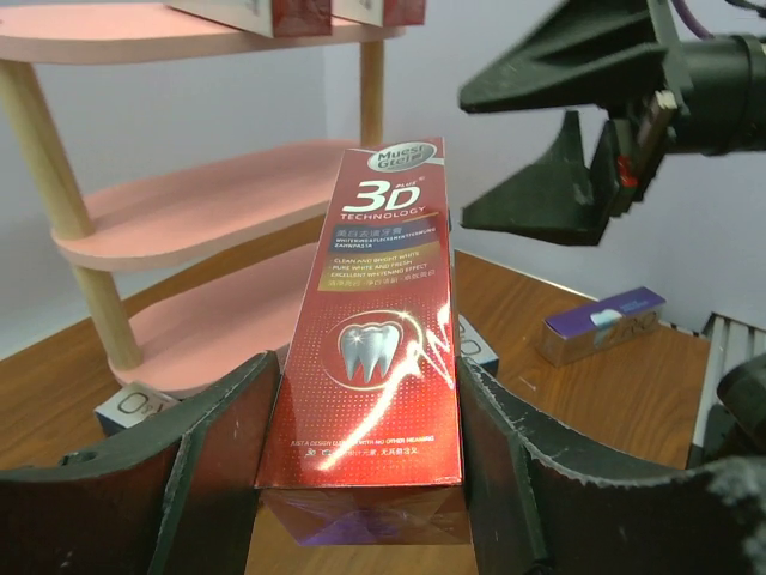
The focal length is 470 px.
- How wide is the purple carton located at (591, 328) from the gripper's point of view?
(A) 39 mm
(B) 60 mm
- B
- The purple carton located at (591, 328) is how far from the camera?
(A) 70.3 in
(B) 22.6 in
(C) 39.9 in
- B
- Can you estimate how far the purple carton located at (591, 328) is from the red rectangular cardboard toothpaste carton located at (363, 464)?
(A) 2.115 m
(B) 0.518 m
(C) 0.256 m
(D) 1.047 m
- B
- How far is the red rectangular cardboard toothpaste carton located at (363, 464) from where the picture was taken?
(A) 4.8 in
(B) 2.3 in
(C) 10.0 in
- A
